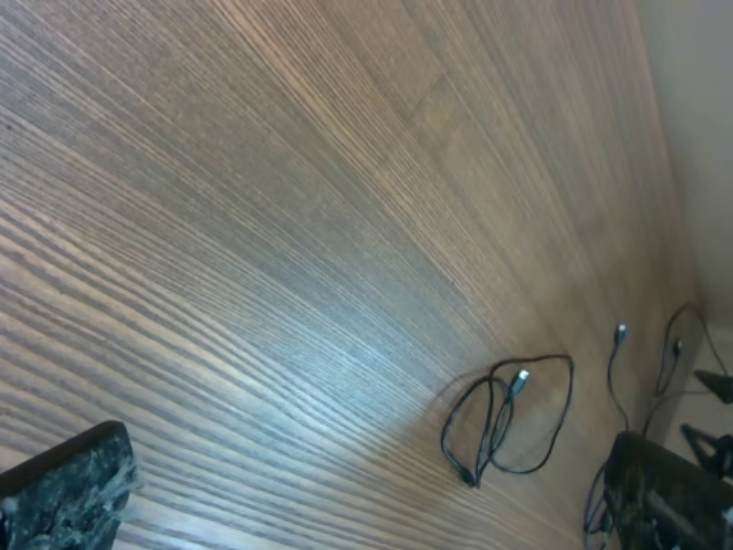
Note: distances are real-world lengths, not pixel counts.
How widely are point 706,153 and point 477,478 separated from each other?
0.525m

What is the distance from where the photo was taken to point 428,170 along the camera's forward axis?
1.138 feet

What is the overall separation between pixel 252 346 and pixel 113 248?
9.1 cm

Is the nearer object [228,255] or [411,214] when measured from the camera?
[228,255]

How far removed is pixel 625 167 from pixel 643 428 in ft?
1.665

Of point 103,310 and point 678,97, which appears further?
point 678,97

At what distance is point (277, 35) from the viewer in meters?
0.252

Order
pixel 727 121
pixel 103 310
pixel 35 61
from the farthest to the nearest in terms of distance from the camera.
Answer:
pixel 727 121
pixel 103 310
pixel 35 61

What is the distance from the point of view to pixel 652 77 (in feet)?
1.891

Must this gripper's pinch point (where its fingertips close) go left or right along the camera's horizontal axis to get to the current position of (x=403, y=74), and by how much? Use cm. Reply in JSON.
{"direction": "right", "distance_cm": 2.3}

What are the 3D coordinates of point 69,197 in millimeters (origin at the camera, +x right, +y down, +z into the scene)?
(-122, -32, 205)

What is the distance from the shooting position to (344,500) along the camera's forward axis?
1.163 feet

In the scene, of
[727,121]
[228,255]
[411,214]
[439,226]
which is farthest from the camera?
[727,121]

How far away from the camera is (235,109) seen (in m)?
0.245

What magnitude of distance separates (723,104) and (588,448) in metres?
0.467

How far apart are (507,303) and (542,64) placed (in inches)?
8.23

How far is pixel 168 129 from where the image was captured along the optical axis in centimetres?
22.6

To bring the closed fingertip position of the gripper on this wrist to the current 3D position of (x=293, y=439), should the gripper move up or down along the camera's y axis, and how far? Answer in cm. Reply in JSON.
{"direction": "down", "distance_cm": 6.9}

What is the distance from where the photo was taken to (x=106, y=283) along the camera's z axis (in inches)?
8.70

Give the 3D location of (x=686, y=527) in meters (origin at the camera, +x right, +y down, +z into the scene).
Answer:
(0.047, 0.037, 0.071)

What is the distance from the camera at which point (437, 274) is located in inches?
14.80

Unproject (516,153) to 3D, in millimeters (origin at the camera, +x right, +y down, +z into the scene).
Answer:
(127, -103, 416)

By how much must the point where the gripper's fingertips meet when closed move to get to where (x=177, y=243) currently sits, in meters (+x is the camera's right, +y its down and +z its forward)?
(-0.091, -0.049, 0.144)

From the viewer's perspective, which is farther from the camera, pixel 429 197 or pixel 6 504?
pixel 429 197

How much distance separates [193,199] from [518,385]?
382 millimetres

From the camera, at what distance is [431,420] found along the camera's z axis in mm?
407

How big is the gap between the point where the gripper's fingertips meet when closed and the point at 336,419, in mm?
248
